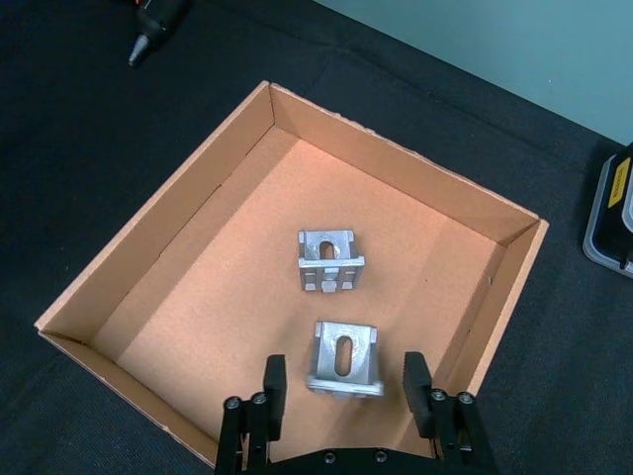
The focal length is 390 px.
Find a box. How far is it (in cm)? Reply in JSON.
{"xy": [176, 316], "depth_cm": 23.3}
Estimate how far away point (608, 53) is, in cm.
26.5
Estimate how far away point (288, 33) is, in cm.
34.1
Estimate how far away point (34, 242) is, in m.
0.25
